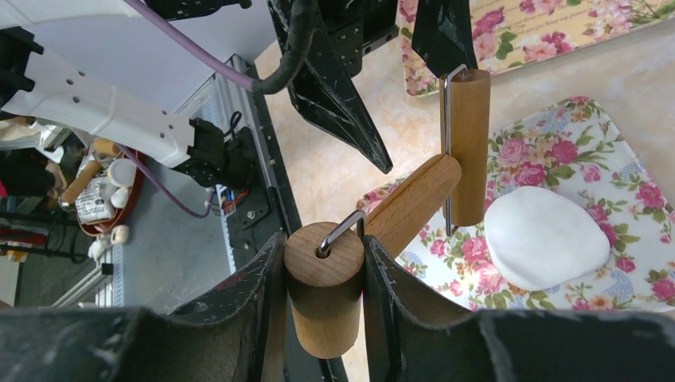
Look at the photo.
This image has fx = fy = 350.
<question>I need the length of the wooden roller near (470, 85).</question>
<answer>Roughly 4.1 inches.</answer>
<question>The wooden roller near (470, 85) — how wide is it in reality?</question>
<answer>roughly 0.9 inches</answer>
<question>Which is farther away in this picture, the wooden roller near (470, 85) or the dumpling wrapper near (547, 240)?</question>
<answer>My answer is the dumpling wrapper.</answer>
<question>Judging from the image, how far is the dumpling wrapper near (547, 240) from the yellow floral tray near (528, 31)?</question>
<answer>10.0 inches</answer>
